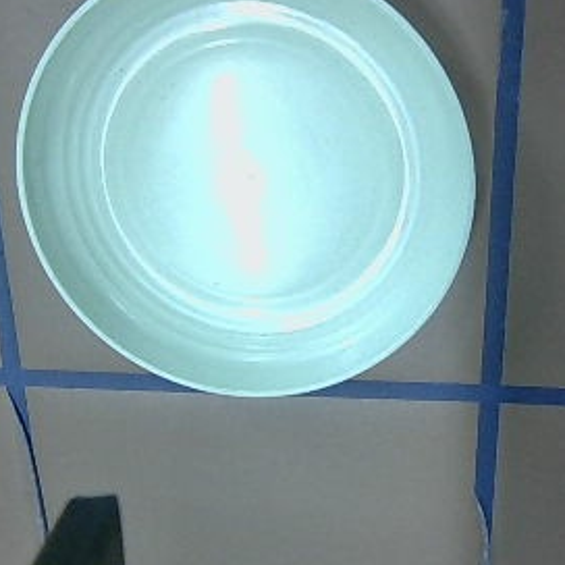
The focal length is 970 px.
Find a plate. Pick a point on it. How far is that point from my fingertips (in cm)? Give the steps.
Where the fingertips would meet: pixel (411, 515), depth ≈ 15.9 cm
Plate: pixel (246, 158), depth ≈ 42.6 cm
Ahead = object depth - fingertip depth = 42.6 - 15.9 = 26.7 cm
Right of the fingertips ≈ -5.3 cm
Down from the fingertips ≈ -9.2 cm
Distance = √(ahead² + right² + down²) = √(26.7² + (-5.3)² + (-9.2)²) = 28.7 cm
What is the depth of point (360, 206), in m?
0.428
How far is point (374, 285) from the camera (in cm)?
43.7
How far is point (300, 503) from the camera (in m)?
0.500
